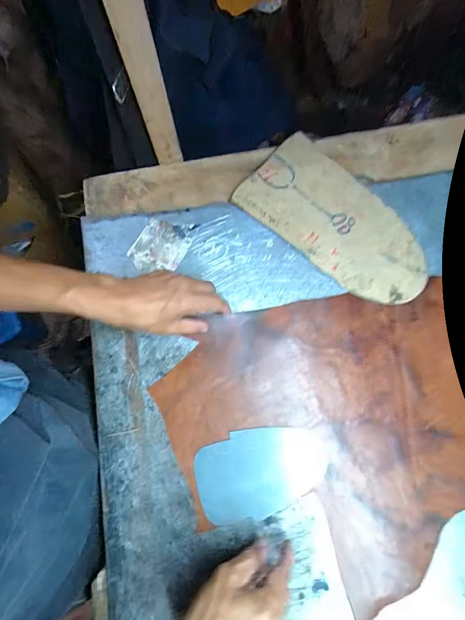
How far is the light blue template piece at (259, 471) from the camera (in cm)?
39.5
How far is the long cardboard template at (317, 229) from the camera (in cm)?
46.6
